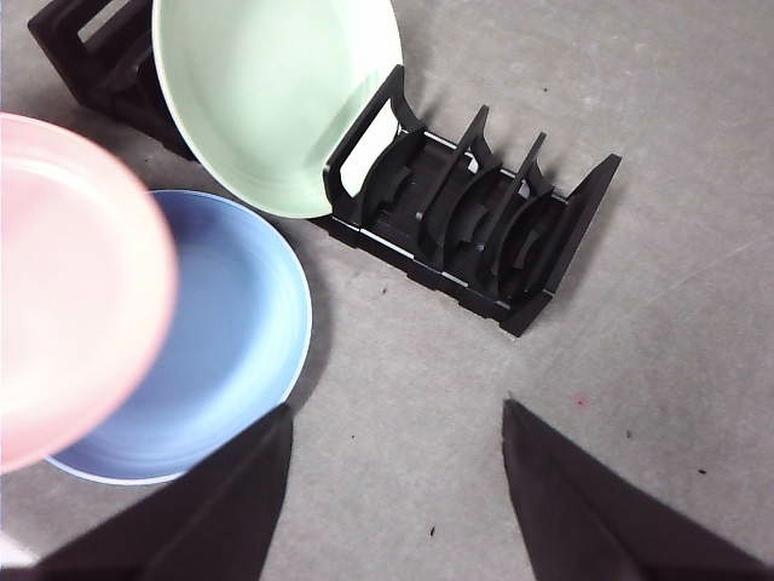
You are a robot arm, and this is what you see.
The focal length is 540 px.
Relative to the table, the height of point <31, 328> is 5.5 centimetres.
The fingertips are 24.6 centimetres off the table.
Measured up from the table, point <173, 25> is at 14.0 centimetres.
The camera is 37.1 centimetres above the table.
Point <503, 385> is 0.0 centimetres above the table.
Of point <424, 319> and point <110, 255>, point <110, 255> is higher.
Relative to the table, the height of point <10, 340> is 5.4 centimetres.
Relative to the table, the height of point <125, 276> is 6.1 centimetres.
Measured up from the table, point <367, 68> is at 4.3 centimetres.
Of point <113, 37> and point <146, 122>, point <113, 37> is higher.
